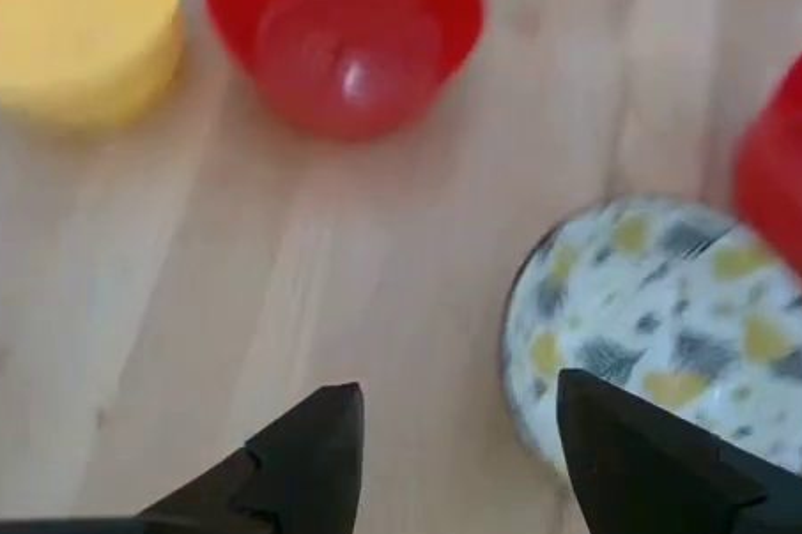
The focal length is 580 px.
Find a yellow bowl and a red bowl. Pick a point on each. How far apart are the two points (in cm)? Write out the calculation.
Yellow bowl: pixel (50, 39), depth ≈ 25.9 cm
Red bowl: pixel (349, 38), depth ≈ 27.6 cm
Gap across the image ≈ 13.5 cm
Depth gap = 27.6 − 25.9 = 1.7 cm
Distance = √(gap across the image² + depth gap²) = √(13.5² + 1.7²) = 13.6 cm
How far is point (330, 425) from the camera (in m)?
0.082
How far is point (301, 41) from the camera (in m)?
0.272
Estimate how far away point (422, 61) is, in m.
0.272
